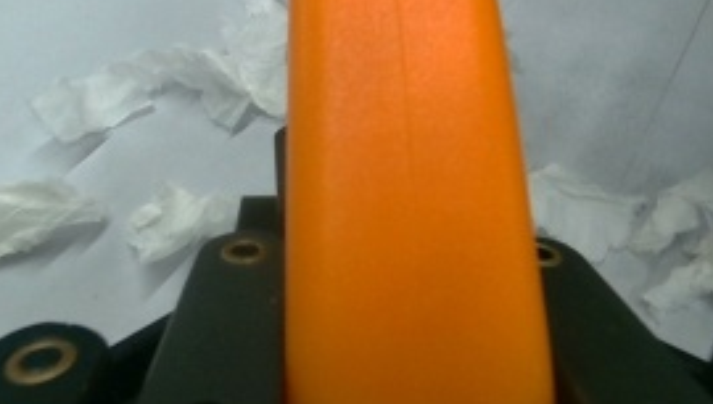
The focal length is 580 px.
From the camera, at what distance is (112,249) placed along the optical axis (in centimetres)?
20.6

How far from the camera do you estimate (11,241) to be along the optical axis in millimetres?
193

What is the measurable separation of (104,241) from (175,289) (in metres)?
0.034

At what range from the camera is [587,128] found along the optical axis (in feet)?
0.902

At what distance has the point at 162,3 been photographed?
0.291 metres

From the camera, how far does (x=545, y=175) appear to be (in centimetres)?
24.6

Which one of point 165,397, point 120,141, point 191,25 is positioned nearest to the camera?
point 165,397

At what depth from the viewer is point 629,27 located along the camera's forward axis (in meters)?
0.326

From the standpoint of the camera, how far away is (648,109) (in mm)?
288

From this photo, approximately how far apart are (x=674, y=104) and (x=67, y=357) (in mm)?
304

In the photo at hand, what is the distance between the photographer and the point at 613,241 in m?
0.235

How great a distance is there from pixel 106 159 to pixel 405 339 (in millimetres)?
201

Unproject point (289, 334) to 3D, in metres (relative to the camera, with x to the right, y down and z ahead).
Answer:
(-0.008, 0.015, 0.066)

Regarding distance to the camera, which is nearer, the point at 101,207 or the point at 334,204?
the point at 334,204

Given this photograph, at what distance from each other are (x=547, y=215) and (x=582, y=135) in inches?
2.24

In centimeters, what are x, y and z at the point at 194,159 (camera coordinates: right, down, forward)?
(-6.8, -1.7, 23.5)

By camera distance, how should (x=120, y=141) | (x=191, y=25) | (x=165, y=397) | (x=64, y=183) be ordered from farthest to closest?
(x=191, y=25) > (x=120, y=141) > (x=64, y=183) > (x=165, y=397)

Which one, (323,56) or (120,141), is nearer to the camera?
(323,56)

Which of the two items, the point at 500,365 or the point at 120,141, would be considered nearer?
the point at 500,365

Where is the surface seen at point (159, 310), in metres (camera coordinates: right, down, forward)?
(-0.069, 0.038, 0.196)

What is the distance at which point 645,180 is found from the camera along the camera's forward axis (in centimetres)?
25.9

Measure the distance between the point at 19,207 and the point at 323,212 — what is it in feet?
0.554
